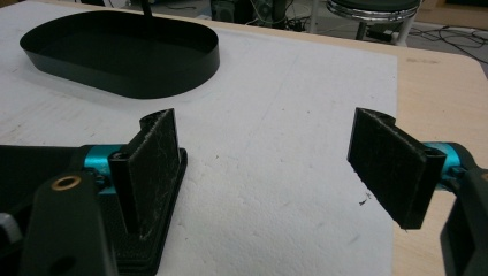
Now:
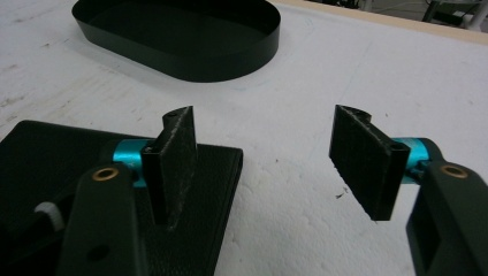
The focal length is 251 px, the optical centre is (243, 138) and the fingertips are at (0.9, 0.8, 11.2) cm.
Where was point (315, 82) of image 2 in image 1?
[251, 91]
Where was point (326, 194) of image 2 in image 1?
[259, 179]
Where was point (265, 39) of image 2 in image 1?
[205, 57]
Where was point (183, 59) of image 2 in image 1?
[132, 79]
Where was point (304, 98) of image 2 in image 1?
[241, 104]
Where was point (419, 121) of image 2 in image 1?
[333, 115]
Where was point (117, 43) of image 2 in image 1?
[68, 69]
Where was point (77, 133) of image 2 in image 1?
[30, 151]
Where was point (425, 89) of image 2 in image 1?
[339, 89]
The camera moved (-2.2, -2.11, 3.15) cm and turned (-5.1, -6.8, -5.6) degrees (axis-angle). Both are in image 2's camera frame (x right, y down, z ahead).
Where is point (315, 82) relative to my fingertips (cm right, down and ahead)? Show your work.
Match in image 1: (251, 91)
Lens distortion: small
With the camera's turn undone = (251, 91) rotated by (5.1, 6.8, 5.6) degrees = (287, 69)
Parallax in x = 287 - 315 = -28 px
Pixels from centre = 287 - 243 = 44 px
Depth = (focal length × move right - pixels from centre × move ahead) / parallax = (251 × (-2.2) - 44 × 3.15) / (-28) = (-552.2 - 138.6) / (-28) = -690.8 / (-28) = 24.7 cm
Right of the camera = (x - centre x) × depth / focal length = (315 - 243) × 24.7 / 251 = 7.1 cm
Down from the camera = (y - centre y) × depth / focal length = (82 - 138) × 24.7 / 251 = -5.5 cm
From the fingertips = (right, down, depth) - fingertips = (7.1, -5.5, 24.7) - (0.9, 0.8, 11.2) = (6.2, -6.3, 13.5) cm
Between the fingers? no
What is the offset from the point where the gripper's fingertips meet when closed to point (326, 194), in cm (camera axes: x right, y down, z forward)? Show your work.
Match in image 1: (259, 179)
Lens distortion: small
With the camera's turn undone = (259, 179) rotated by (5.1, 6.8, 5.6) degrees = (286, 160)
Parallax in x = 286 - 326 = -40 px
Pixels from centre = 286 - 243 = 43 px
Depth = (focal length × move right - pixels from centre × move ahead) / parallax = (251 × (-2.2) - 43 × 3.15) / (-40) = (-552.2 - 135.45) / (-40) = -687.65 / (-40) = 17.2 cm
Right of the camera = (x - centre x) × depth / focal length = (326 - 243) × 17.2 / 251 = 5.7 cm
Down from the camera = (y - centre y) × depth / focal length = (194 - 138) × 17.2 / 251 = 3.8 cm
From the fingertips = (right, down, depth) - fingertips = (5.7, 3.8, 17.2) - (0.9, 0.8, 11.2) = (4.8, 3.0, 6.0) cm
Between the fingers? no
